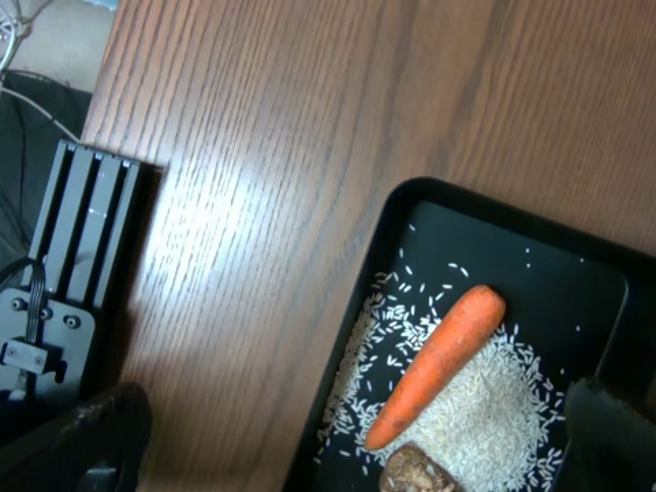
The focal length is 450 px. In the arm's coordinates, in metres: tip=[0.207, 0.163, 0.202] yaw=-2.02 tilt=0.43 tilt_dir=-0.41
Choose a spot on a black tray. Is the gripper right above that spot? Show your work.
Black tray: at (593, 294)
Where the gripper would land: (362, 289)
Offset right in the picture ≈ 0.157 m
Offset up in the picture ≈ -0.002 m
Picture right, in the arm's axes = (cos(yaw), sin(yaw)) = (cos(-2.02), sin(-2.02)) = (-0.434, -0.901)
Picture up, in the arm's axes = (-sin(yaw), cos(yaw)) = (0.901, -0.434)
Move = offset right × picture right + offset up × picture up = 0.157 × (-0.434, -0.901) + (-0.002) × (0.901, -0.434) = (-0.070, -0.141) m
Target = tip + move = (0.207, 0.163) + (-0.070, -0.141) = (0.137, 0.022) m
Distance to move = √((-0.070)² + (-0.141)²) = 0.157 m
Lined up (within 0.02 m)? 0.157 ≥ 0.02, so no
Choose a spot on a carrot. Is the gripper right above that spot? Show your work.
Carrot: at (459, 336)
Where the gripper would land: (362, 289)
Offset right in the picture ≈ 0.062 m
Offset up in the picture ≈ -0.028 m
Picture right, in the arm's axes = (cos(yaw), sin(yaw)) = (cos(-2.02), sin(-2.02)) = (-0.434, -0.901)
Picture up, in the arm's axes = (-sin(yaw), cos(yaw)) = (0.901, -0.434)
Move = offset right × picture right + offset up × picture up = 0.062 × (-0.434, -0.901) + (-0.028) × (0.901, -0.434) = (-0.052, -0.044) m
Target = tip + move = (0.207, 0.163) + (-0.052, -0.044) = (0.155, 0.119) m
Distance to move = √((-0.052)² + (-0.044)²) = 0.068 m
Lined up (within 0.02 m)? 0.068 ≥ 0.02, so no
